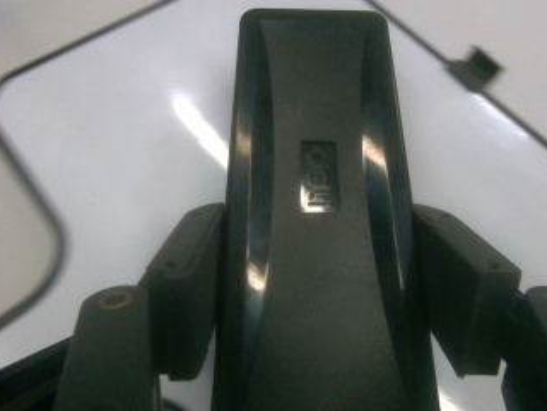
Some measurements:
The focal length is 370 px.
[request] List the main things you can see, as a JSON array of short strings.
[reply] ["long dark plastic object", "two dark gripper fingers", "glossy white surface", "thin dark edging", "small dark clip-like piece"]
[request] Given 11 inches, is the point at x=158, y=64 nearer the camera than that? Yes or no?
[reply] yes
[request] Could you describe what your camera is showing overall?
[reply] A long, dark plastic object with glossy sides and a small raised logo is upright in the middle of the view, between two dark gripper fingers. Behind it is a shiny white surface reflecting light, bordered by thin dark edging. A small dark piece sits on the edging at the upper right.
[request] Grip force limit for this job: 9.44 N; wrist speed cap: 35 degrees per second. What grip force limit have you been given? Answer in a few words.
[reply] 9.44 N
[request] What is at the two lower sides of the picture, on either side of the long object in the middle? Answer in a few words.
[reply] Dark gripper fingers
